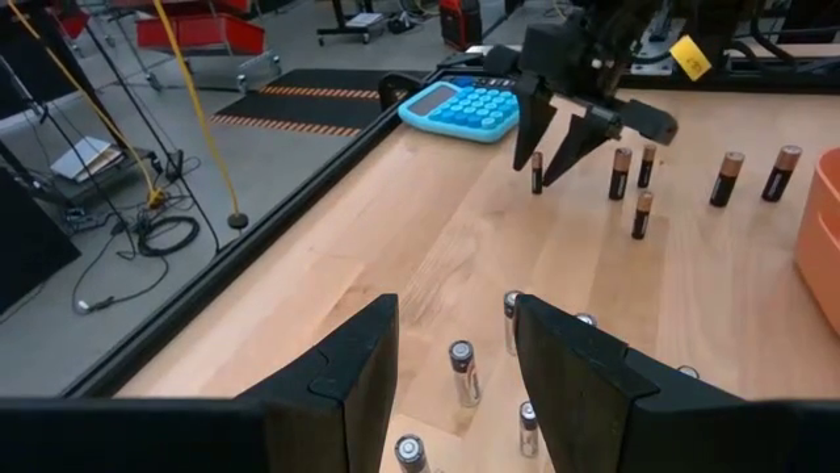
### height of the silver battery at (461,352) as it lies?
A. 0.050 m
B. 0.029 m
A

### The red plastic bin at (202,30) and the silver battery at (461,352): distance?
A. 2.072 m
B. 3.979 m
B

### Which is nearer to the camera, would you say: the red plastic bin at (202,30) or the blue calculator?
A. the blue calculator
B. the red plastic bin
A

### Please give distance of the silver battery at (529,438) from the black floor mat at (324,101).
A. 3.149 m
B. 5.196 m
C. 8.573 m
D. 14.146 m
A

